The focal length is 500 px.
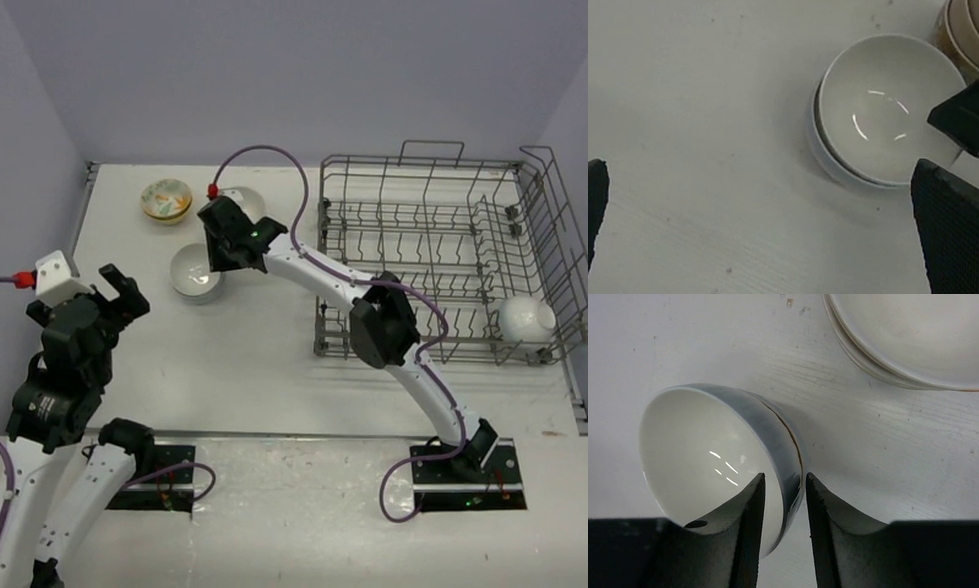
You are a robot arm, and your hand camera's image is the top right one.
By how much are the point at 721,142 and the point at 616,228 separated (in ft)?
0.353

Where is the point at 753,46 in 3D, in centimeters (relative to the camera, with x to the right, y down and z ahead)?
(-2.8, -9.5, 46.6)

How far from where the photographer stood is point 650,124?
415 millimetres

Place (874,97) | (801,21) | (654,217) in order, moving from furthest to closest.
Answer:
(801,21) > (874,97) > (654,217)

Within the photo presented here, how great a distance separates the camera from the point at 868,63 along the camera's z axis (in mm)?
407

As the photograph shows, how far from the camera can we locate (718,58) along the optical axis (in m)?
0.452

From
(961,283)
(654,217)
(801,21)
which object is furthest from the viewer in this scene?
(801,21)

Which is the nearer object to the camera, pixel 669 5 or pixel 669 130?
pixel 669 130

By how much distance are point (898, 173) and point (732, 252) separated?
146mm

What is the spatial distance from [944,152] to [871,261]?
11.0cm

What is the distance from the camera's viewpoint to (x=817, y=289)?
40.7 cm

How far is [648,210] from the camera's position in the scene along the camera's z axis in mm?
393

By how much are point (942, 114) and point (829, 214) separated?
135mm

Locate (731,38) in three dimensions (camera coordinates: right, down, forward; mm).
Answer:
(-49, -102, 463)

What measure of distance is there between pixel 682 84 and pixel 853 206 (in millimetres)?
182

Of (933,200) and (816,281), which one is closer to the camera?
(933,200)

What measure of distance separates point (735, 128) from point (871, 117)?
0.117m

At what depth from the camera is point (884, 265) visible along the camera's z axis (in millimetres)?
429

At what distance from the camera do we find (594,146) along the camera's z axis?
39.7 centimetres

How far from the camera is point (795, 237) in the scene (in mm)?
416

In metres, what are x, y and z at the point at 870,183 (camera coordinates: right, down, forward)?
(0.065, 0.027, 0.381)

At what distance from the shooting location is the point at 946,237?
0.120 m

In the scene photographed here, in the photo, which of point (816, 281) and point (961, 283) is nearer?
point (961, 283)
